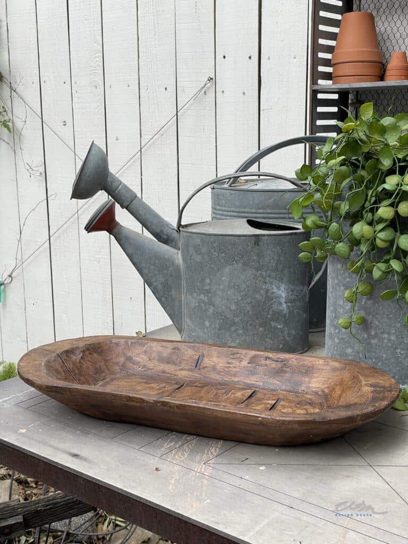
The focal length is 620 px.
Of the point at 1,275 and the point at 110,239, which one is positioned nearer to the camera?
the point at 110,239

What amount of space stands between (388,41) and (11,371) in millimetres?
1565

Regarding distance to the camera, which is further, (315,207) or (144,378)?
(315,207)

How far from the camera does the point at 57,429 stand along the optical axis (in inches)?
28.8

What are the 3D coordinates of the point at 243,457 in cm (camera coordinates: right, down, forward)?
(4, 20, 66)

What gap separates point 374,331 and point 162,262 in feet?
1.40

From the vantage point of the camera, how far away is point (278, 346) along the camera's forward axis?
99cm

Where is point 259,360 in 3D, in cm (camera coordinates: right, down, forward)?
(8, 12, 84)

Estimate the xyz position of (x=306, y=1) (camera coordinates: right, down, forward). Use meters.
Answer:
(0.26, -0.69, 1.57)

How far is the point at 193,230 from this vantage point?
0.99m

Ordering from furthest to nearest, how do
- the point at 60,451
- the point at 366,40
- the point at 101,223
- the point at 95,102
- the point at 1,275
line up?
1. the point at 1,275
2. the point at 95,102
3. the point at 366,40
4. the point at 101,223
5. the point at 60,451

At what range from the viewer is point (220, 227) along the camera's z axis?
1021 mm

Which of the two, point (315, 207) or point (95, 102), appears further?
point (95, 102)

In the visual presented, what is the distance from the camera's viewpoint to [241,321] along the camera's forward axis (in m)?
0.98

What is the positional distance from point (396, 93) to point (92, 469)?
4.14ft

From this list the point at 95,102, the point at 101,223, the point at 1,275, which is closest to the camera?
the point at 101,223

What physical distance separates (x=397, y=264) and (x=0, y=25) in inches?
80.2

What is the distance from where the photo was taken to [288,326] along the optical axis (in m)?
1.00

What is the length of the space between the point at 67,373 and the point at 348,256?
39cm

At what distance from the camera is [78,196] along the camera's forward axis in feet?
3.53

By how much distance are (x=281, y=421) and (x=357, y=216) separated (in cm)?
30

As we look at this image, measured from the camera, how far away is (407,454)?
670mm

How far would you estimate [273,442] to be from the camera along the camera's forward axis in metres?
0.67
